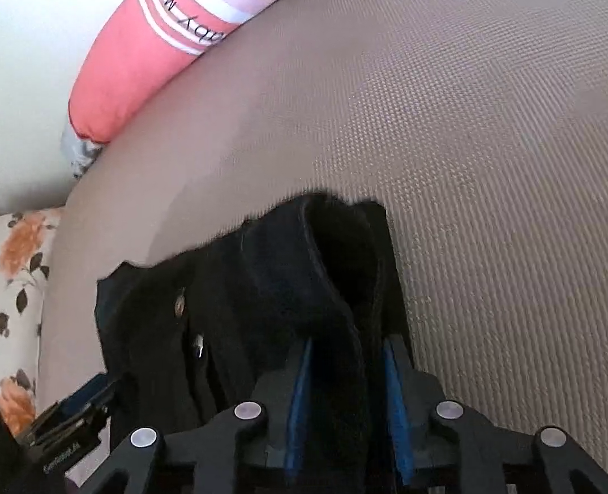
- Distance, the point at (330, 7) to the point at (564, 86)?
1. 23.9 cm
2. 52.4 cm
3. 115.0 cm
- 1
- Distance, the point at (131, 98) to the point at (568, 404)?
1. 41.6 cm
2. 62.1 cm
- 2
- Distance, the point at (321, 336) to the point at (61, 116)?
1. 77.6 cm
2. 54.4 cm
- 1
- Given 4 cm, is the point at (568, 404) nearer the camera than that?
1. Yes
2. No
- 2
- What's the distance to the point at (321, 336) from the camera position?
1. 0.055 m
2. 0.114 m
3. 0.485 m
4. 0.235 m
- 2
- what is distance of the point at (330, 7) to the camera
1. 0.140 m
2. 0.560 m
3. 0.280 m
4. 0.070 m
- 3
